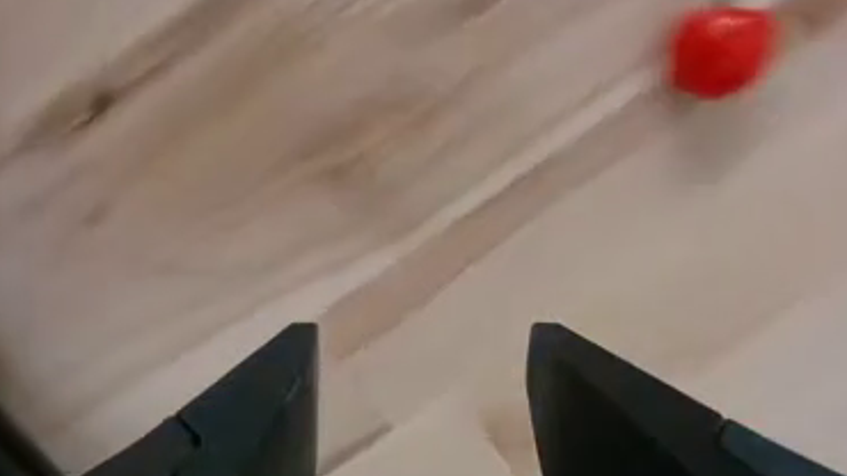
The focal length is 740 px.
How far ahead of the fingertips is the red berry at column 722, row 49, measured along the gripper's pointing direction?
101 mm
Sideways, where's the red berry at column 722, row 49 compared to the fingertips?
82 mm right
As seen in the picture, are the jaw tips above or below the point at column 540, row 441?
above
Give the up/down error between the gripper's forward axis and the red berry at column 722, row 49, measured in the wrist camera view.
35 mm up
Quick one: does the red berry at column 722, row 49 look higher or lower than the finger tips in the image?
higher
